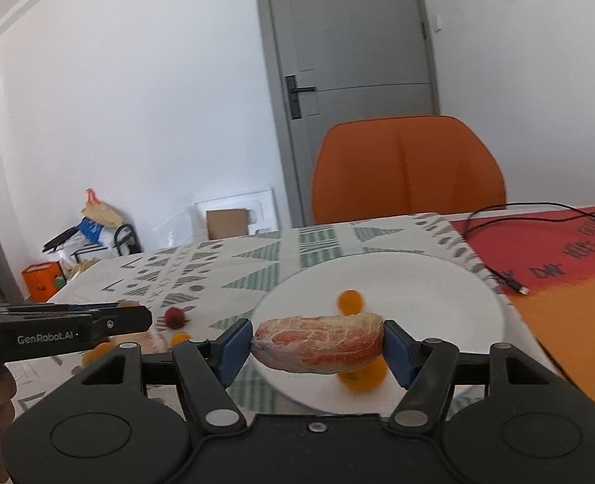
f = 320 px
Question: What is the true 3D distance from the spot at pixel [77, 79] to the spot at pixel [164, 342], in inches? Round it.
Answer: 81

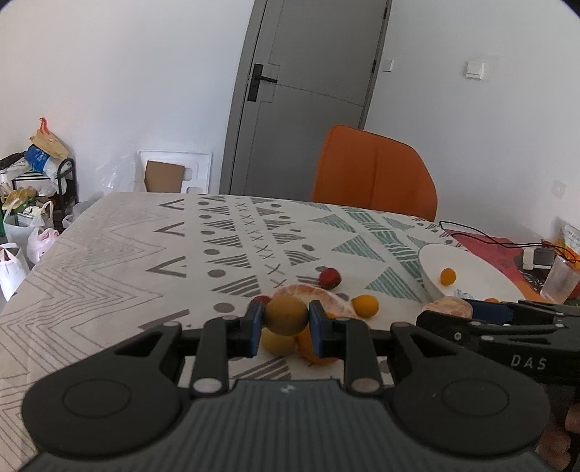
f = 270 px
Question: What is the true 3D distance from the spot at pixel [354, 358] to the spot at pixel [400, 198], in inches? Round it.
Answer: 34

